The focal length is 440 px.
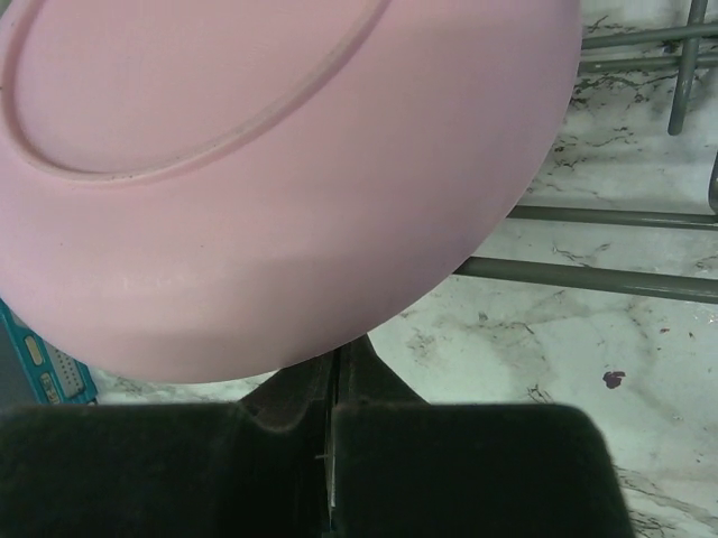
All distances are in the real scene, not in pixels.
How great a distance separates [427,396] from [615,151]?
0.15 metres

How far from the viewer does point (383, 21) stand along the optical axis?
0.276 ft

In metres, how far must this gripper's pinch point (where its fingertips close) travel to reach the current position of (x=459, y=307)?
0.08

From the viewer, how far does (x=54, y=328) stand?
10.4 centimetres

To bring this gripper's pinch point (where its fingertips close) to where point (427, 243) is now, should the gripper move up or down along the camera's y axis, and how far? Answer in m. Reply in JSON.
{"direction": "up", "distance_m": 0.025}

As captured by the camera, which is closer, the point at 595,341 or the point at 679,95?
the point at 679,95

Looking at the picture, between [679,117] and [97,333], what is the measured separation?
0.610ft

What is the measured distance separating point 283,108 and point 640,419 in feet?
0.66

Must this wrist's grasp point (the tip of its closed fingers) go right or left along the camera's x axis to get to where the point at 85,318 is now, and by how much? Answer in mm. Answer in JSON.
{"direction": "left", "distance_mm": 56}

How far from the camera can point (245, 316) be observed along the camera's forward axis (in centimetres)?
8.9

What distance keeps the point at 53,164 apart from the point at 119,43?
34 millimetres

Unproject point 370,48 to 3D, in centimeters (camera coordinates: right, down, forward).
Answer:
(0.2, -4.3, 8.4)

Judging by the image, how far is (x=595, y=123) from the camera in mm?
161

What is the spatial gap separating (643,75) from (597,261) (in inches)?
2.72

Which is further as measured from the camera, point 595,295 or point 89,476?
point 595,295

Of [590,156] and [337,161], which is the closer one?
[337,161]

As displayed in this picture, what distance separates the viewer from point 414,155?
0.08 m

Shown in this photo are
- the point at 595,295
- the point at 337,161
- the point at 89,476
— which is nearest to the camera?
the point at 89,476

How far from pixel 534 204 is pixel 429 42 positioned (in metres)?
0.11

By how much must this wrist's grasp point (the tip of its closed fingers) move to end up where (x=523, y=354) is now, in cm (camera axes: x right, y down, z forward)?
(8.1, 1.9, 5.6)

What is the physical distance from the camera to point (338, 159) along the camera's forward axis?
8.3 cm

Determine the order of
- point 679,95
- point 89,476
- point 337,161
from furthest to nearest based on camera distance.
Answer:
point 679,95 > point 337,161 > point 89,476

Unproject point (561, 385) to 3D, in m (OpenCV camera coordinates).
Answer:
(0.092, 0.052, 0.202)

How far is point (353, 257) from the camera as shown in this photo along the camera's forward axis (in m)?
0.08

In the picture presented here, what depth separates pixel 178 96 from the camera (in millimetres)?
95

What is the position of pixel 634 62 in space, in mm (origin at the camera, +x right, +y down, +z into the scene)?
(93, -72, 149)

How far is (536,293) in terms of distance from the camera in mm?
192
